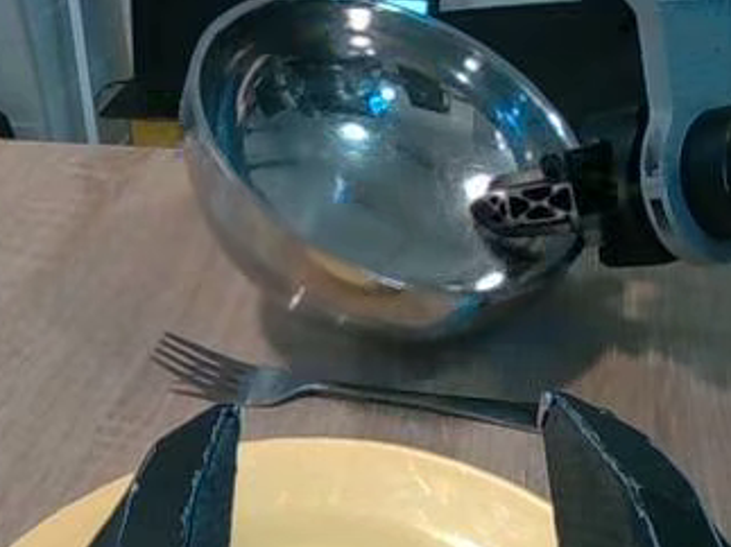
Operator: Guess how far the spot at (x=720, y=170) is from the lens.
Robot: 32.9 cm
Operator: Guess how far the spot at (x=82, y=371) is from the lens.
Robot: 35.7 cm
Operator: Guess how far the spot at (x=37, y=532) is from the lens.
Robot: 26.2 cm
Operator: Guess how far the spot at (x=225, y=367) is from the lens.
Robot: 35.6 cm
